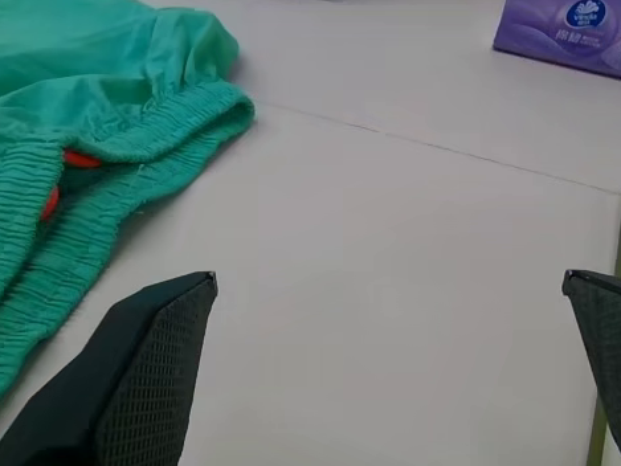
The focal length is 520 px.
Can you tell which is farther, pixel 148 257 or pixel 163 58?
pixel 163 58

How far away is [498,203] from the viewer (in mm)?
244

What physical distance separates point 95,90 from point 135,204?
0.079 metres

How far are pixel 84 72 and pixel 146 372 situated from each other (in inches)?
10.97

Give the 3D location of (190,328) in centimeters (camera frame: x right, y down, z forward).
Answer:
(-2.0, 1.6, 8.9)

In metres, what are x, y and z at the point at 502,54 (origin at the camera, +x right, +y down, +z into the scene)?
(0.152, -0.141, 0.407)

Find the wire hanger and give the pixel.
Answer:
[593,461]

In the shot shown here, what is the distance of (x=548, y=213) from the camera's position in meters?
0.239

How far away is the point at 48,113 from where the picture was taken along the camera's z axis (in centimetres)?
24.5

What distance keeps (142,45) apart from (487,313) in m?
0.250

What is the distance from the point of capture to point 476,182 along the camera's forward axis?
25.7cm

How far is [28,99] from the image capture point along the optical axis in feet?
0.820

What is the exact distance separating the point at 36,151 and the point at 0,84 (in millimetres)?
111

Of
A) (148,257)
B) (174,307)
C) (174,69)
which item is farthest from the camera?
(174,69)

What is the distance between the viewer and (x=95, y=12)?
354 mm

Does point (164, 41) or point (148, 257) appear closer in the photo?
point (148, 257)

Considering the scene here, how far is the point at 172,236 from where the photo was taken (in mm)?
208

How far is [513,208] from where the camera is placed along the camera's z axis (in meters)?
0.241
